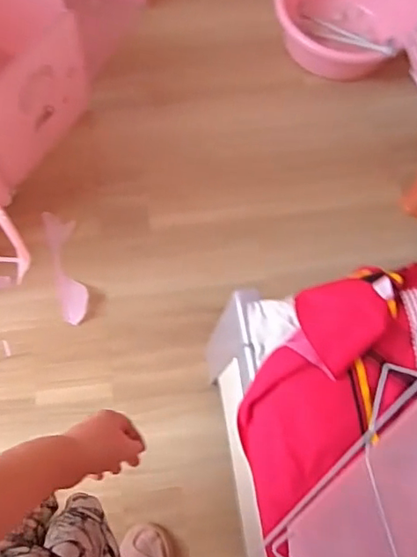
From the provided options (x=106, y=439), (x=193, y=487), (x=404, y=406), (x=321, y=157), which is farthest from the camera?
(x=321, y=157)

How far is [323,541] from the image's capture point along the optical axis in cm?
72.5

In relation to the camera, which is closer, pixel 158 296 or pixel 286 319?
pixel 286 319

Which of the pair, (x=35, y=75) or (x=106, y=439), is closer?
(x=106, y=439)

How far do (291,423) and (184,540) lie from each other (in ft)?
1.899

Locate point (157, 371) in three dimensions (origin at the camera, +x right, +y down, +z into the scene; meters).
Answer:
(-0.128, 0.228, 1.295)

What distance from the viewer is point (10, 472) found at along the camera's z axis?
385 millimetres

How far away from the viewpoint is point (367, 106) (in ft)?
5.065

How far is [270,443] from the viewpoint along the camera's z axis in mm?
785

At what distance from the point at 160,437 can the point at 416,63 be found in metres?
1.068

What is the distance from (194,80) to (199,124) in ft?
0.442

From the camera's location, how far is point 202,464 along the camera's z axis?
1228 mm

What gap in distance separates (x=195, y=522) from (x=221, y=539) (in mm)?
65

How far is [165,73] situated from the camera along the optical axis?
5.315 feet

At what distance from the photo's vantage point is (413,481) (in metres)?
0.750

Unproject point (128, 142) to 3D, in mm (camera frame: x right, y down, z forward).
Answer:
(-252, -419, 1598)

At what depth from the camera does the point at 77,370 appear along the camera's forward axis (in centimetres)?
127.3

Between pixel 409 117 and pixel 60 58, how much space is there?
0.940 metres

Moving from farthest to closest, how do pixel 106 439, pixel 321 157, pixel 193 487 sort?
pixel 321 157 > pixel 193 487 > pixel 106 439

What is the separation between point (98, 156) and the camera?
1.488 meters

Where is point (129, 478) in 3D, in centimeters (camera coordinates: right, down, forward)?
(-18.7, 46.2, 122.4)

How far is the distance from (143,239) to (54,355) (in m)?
0.366
